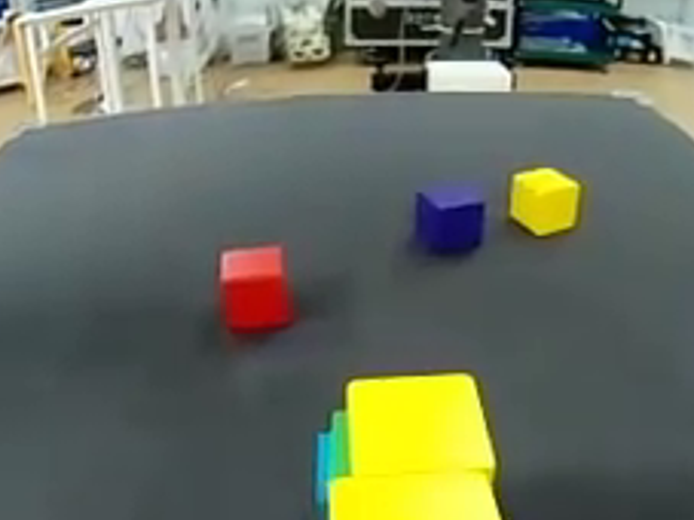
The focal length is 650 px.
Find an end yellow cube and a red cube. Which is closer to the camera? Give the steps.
End yellow cube: pixel (417, 423), depth ≈ 14.0 cm
Red cube: pixel (255, 292), depth ≈ 29.9 cm
Depths: 14.0 < 29.9
Answer: end yellow cube
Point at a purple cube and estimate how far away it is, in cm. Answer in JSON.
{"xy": [444, 209], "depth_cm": 35.9}
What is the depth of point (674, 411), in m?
0.273
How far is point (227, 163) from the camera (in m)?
0.471
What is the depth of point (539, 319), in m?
0.325
